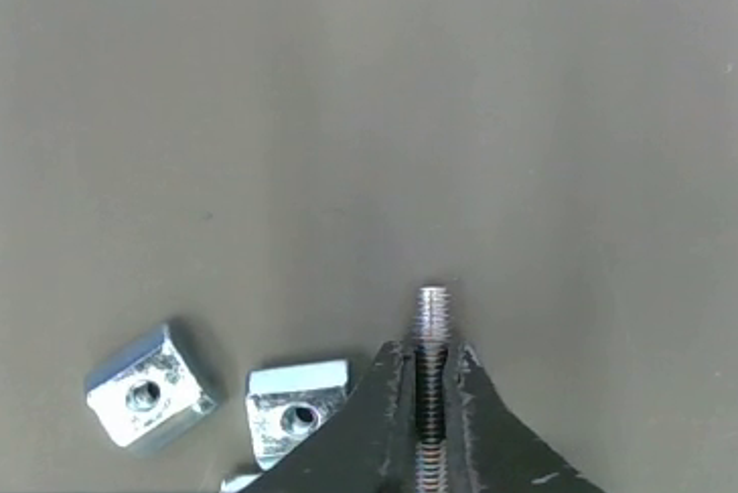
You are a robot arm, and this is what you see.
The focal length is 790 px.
[INFO] viewer distance to the screw at (x=430, y=305): 14.9 centimetres.
[INFO] the square nut at (x=146, y=392) width, estimated: 2.1 centimetres.
[INFO] the square nut at (x=146, y=392) depth (from camera): 15.2 centimetres.
